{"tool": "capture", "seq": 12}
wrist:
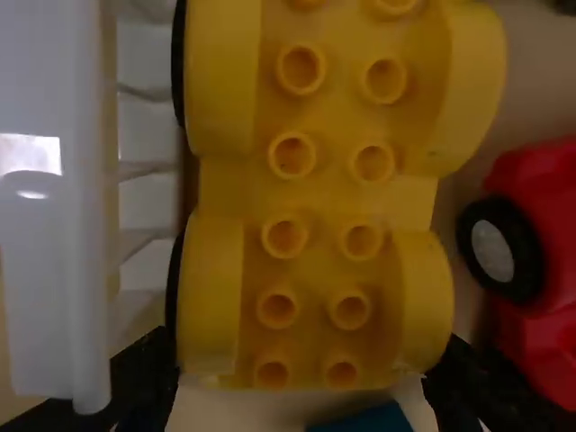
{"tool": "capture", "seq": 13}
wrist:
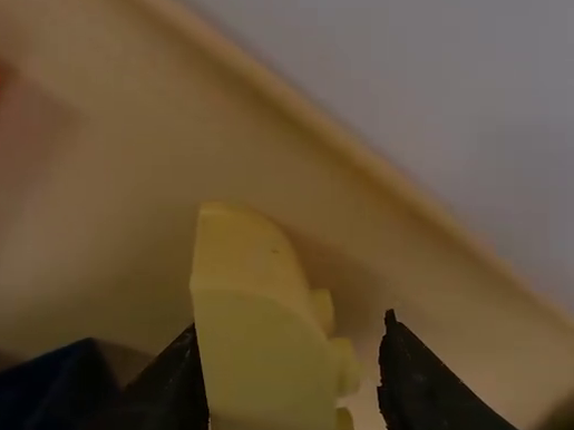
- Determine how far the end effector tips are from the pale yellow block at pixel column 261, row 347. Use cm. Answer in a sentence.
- I estimate 2.8 centimeters.
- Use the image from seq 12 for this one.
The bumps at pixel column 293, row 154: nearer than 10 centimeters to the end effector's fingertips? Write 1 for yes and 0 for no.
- 1
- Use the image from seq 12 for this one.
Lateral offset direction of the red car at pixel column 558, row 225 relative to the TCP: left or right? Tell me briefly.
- Looks like right.
